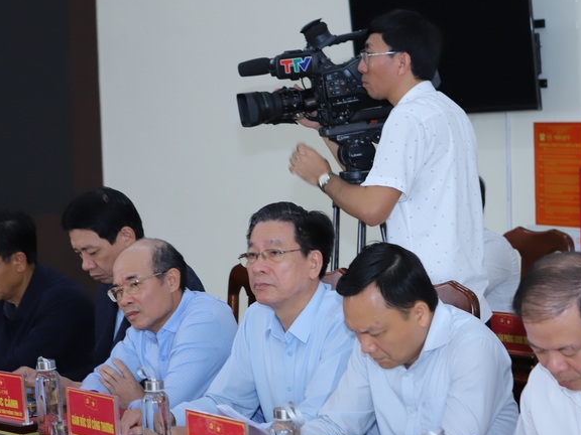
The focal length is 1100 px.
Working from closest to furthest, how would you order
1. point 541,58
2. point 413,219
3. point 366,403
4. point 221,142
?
1. point 366,403
2. point 413,219
3. point 541,58
4. point 221,142

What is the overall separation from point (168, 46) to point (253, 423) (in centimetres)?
405

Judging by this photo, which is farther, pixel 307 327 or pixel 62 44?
pixel 62 44

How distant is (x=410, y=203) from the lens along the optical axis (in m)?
2.79

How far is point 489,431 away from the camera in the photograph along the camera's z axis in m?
2.20

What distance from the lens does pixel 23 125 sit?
224 inches

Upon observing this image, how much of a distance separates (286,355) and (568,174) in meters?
2.13

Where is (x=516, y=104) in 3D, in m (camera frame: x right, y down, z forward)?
(0.90, -0.45, 4.32)

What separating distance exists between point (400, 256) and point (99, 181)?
4.27 meters

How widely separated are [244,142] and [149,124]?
719mm

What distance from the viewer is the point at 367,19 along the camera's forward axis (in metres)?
4.77

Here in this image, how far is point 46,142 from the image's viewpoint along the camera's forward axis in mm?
5820

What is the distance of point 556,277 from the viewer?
182cm

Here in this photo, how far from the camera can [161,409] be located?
6.50 ft

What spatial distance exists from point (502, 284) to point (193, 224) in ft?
8.24

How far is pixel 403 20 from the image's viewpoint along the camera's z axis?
2815 mm

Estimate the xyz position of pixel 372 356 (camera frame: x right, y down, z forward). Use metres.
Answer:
(0.16, 0.27, 2.11)

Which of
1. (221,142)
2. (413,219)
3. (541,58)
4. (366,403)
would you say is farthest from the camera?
(221,142)

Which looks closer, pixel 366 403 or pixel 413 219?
pixel 366 403

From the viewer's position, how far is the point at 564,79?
4268 millimetres

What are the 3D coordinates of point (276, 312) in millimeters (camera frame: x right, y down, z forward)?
(-31, 216, 2488)

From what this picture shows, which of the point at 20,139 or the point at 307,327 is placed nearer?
the point at 307,327

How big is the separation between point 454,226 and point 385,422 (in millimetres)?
718
